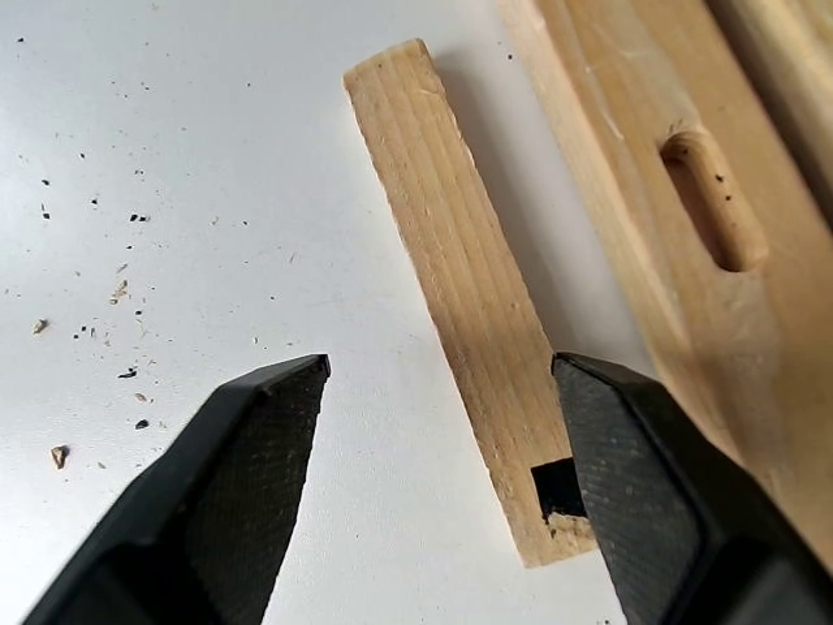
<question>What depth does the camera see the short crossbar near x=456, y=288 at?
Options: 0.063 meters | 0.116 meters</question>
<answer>0.116 meters</answer>
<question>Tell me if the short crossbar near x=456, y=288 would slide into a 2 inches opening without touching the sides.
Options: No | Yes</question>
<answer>Yes</answer>
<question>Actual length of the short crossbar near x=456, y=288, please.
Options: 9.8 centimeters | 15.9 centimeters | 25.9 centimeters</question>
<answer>15.9 centimeters</answer>
